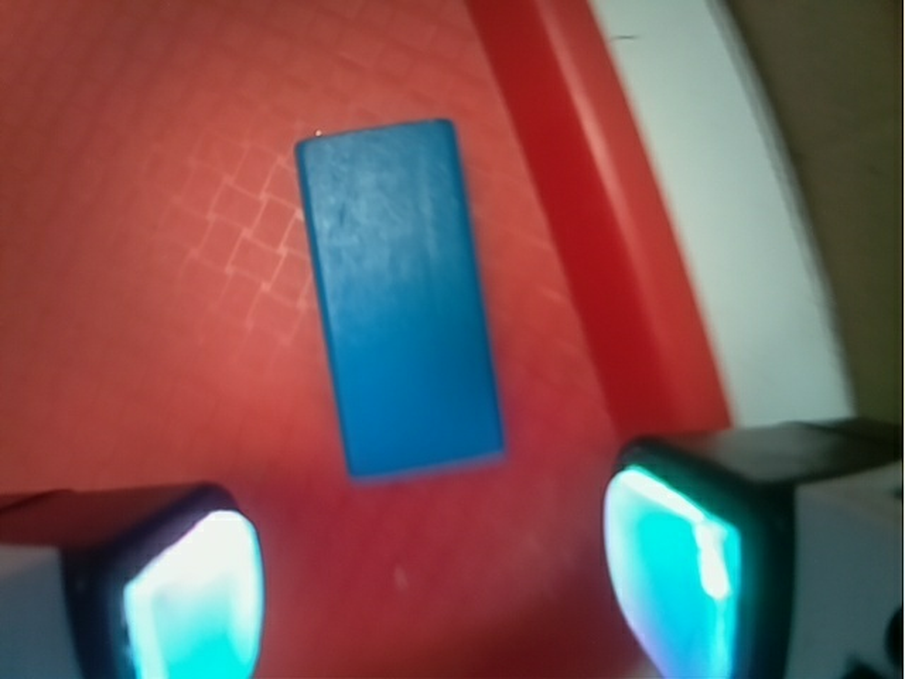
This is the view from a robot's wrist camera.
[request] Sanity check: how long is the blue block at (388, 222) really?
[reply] 3 inches.
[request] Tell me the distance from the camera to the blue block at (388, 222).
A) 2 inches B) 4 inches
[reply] B)
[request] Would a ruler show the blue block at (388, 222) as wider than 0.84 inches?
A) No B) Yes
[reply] B)
